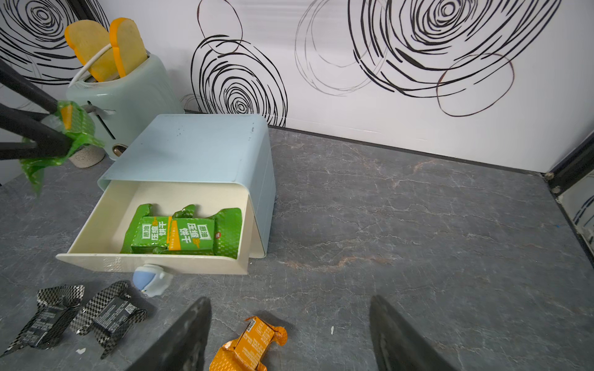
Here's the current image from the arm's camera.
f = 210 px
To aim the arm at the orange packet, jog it 0.060m left and 0.185m down.
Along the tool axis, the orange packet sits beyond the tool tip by 0.070m.
